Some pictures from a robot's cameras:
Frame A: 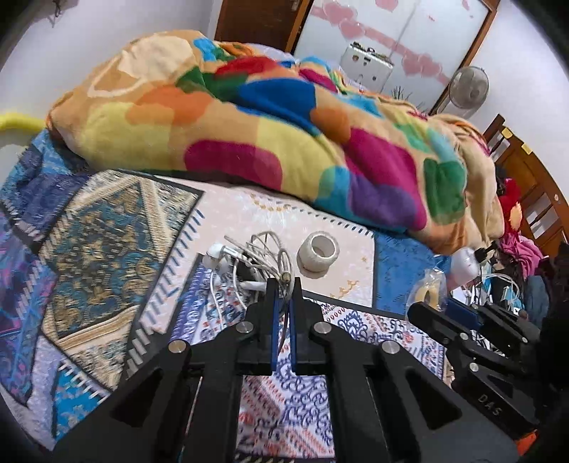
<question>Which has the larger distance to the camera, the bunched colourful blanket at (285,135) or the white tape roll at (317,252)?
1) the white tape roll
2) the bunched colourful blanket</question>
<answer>2)</answer>
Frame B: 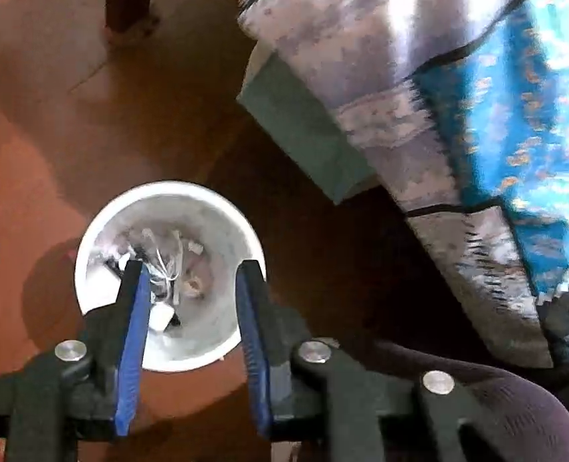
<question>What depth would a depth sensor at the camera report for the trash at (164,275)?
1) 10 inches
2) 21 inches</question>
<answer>2)</answer>
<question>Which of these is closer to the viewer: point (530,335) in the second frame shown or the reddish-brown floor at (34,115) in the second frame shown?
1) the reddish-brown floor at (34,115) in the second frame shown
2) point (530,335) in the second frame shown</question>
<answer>2)</answer>
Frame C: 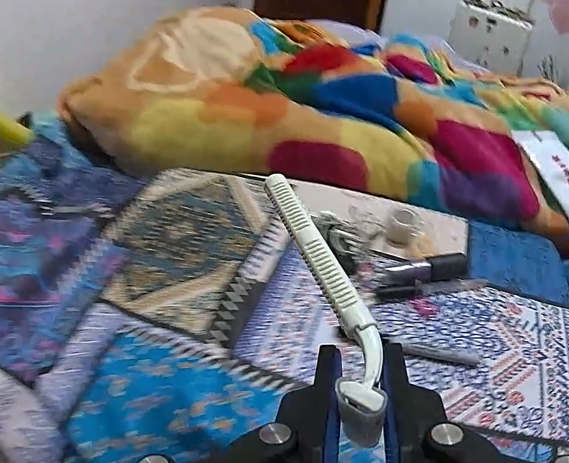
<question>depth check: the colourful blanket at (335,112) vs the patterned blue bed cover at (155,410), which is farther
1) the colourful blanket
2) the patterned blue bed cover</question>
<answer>1)</answer>
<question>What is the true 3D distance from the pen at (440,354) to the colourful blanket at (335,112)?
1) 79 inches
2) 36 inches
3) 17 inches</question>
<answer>3)</answer>
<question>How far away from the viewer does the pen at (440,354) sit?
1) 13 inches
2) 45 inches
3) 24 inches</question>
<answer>1)</answer>
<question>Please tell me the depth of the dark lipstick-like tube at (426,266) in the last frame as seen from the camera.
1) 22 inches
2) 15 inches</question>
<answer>2)</answer>
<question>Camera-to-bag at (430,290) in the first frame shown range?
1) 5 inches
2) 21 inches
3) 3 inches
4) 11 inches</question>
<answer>1)</answer>
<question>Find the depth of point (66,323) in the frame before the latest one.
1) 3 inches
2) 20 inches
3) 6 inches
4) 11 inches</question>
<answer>2)</answer>
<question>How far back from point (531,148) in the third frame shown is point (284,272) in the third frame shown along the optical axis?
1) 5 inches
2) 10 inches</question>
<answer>2)</answer>
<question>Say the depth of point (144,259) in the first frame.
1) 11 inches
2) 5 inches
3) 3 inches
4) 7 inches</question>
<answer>4)</answer>
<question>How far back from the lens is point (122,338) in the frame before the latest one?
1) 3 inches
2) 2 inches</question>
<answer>1)</answer>
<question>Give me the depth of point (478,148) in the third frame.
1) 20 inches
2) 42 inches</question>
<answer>1)</answer>
